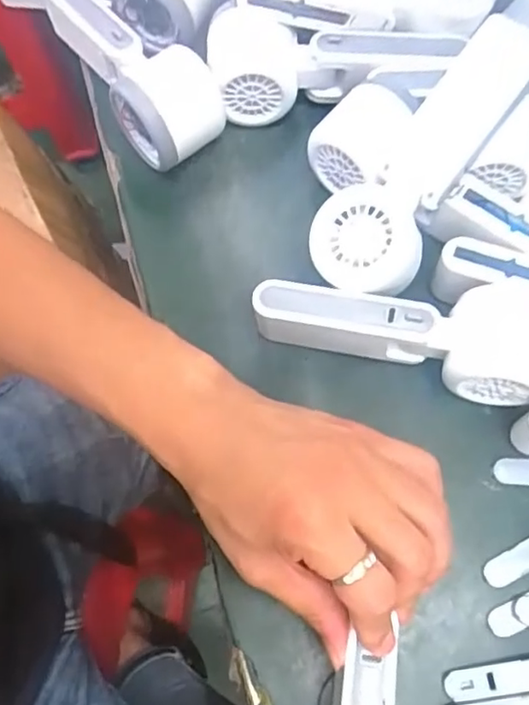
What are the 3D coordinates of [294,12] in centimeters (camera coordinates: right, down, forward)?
(1.8, -20.4, 39.1)

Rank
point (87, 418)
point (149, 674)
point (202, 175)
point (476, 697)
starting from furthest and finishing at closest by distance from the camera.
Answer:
1. point (149, 674)
2. point (87, 418)
3. point (202, 175)
4. point (476, 697)

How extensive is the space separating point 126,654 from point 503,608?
0.478 meters

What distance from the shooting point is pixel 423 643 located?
0.316 metres

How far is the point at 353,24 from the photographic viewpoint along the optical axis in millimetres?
399

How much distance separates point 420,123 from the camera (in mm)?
351

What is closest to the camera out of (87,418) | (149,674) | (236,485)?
(236,485)

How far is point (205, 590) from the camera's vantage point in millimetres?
1039

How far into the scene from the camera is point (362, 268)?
0.342 metres

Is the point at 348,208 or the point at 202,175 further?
the point at 202,175

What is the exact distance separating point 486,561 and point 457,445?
0.217 feet

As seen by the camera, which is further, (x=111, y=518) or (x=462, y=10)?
(x=111, y=518)

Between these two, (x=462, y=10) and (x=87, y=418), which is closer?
(x=462, y=10)

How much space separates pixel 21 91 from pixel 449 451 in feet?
3.202

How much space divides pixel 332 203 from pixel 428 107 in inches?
2.91

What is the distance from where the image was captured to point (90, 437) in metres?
0.526

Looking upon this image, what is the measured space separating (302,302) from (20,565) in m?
0.289

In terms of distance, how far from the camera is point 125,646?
0.657 m

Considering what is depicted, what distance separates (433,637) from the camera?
316mm

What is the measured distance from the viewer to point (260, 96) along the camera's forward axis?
1.343 feet

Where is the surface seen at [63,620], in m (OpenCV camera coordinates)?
(-0.160, 0.213, 0.468)

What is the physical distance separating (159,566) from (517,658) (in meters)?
0.679

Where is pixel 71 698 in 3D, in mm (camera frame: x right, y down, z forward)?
(-154, 276, 464)
